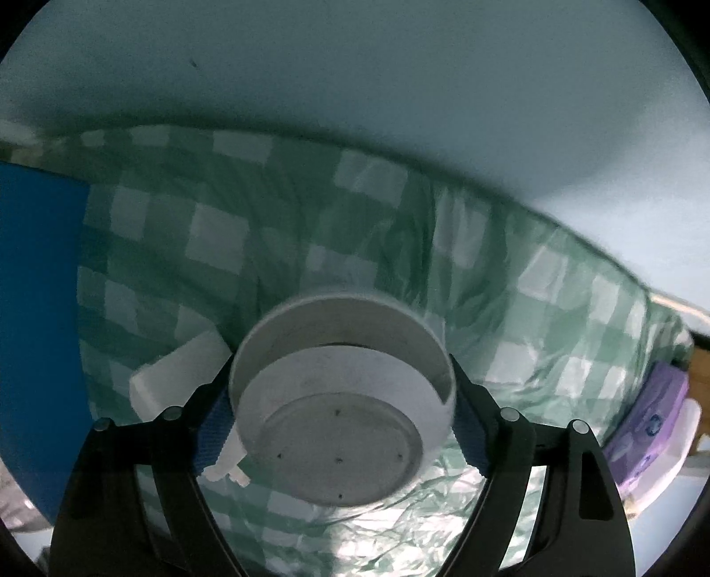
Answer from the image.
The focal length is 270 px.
dist the point at column 360, row 155 to the point at column 397, row 416 (meters)? No need to be exact.
Roughly 0.11 metres.

How far does the camera sit from the point at column 246, row 128 (meters)? No need to be exact.
Roughly 0.11 metres.

I'd like to know the distance between the point at column 459, row 139 and the point at column 246, row 128. Measure in meters. No need to be exact.
Roughly 0.10 metres.

What is the Euclidean distance between the point at column 427, row 258 and the point at column 228, row 322 (meters)? No need to be exact.
Roughly 0.10 metres.

What's the depth of the point at column 427, row 258 in this frame (meters)? No need to be exact.
Roughly 0.12 metres.

Tell me the distance between the camera and the point at column 360, row 155. Measure in meters. No need to be exact.
Roughly 0.12 metres.

Determine whether the point at column 228, row 322 is located at a distance greater than 0.07 metres from the camera. Reply YES or NO.
YES.

Tell me the distance from the viewpoint to the point at column 459, row 139. Measure in meters. No need to be exact.
Roughly 0.08 metres.

